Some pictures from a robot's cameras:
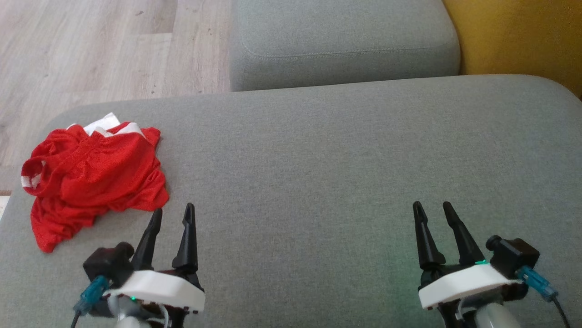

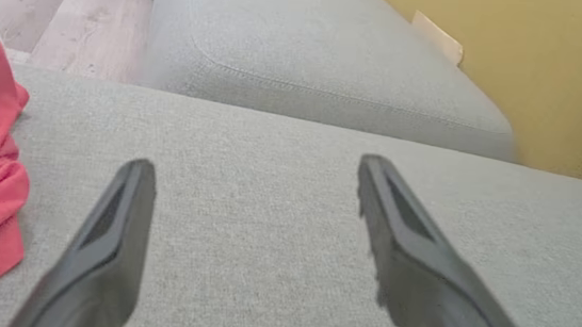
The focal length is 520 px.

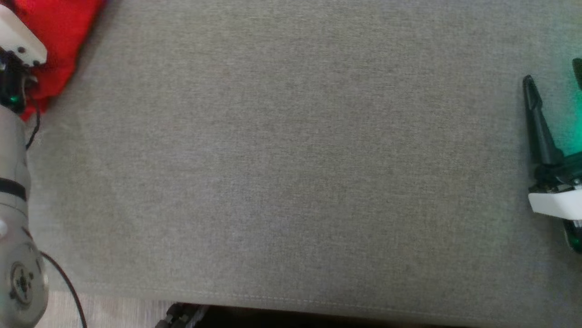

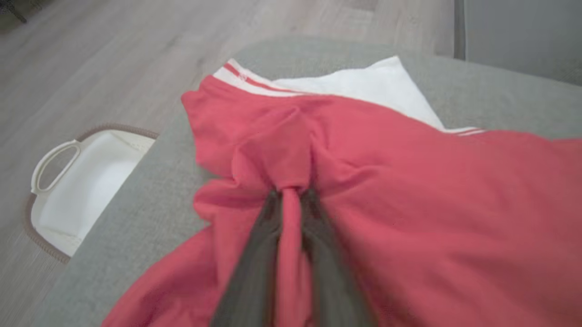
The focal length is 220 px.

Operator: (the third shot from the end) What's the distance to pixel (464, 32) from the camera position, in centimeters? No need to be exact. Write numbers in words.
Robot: one hundred ten centimetres
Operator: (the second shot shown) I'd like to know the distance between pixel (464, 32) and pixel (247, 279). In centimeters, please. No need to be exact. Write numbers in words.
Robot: ninety-six centimetres
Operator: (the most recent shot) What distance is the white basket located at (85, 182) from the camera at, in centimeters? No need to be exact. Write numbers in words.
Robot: forty-three centimetres
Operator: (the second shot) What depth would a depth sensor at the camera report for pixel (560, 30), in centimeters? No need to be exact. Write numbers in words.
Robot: eighty-seven centimetres
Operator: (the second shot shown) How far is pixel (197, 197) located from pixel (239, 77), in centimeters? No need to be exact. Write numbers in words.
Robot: thirty-seven centimetres
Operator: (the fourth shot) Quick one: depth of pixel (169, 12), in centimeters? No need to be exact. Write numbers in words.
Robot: eighty-five centimetres
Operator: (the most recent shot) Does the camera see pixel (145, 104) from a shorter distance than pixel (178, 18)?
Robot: yes
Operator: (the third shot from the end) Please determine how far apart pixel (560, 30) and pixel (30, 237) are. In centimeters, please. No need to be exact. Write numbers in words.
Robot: eighty-eight centimetres
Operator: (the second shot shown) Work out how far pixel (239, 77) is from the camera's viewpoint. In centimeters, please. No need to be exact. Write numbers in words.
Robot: sixty-eight centimetres
